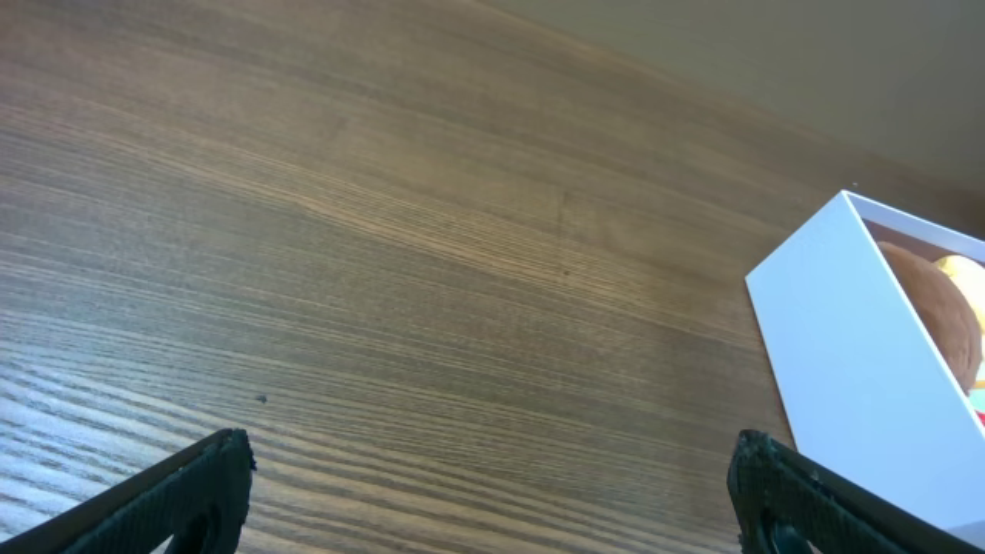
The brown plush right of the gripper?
yep
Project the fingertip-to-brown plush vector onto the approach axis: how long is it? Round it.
7 inches
